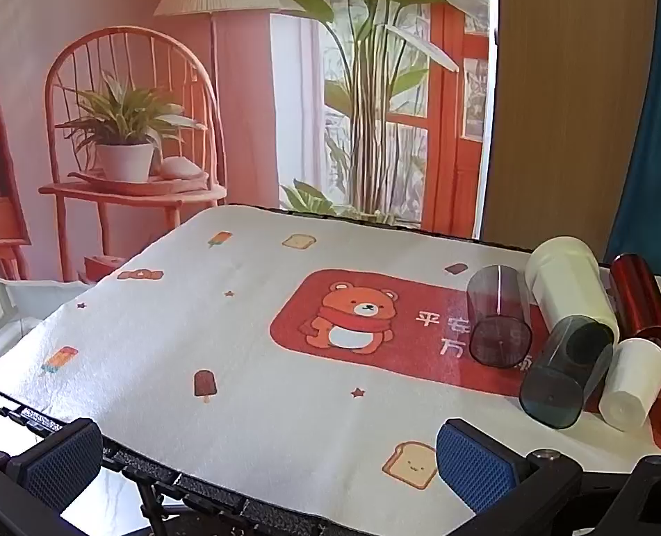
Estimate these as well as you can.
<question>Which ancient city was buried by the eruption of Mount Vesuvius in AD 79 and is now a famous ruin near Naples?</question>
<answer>Pompeii</answer>
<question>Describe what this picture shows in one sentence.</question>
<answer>A table with a white printed covering has several cups and cylindrical containers lying on its right side, with a pink room scene of a chair and plants behind it and black gripper fingers in front.</answer>
<question>In terms of distance to the camera, which is greater: the surface at (161, 11) or the surface at (434, 265)?</question>
<answer>the surface at (161, 11)</answer>
<question>nearer the camera? the patterned cloth seen at (248, 330) or the surface at (37, 32)</question>
<answer>the patterned cloth seen at (248, 330)</answer>
<question>Looking at this photo, what's the depth of the surface at (78, 288)? No need to be exact.</question>
<answer>approx. 1.17 metres</answer>
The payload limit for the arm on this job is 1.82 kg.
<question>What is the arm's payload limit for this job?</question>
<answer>The arm's payload limit is 1.82 kg.</answer>
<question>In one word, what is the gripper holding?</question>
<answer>Nothing</answer>
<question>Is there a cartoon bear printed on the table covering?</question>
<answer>Yes, a cartoon bear is printed on it.</answer>
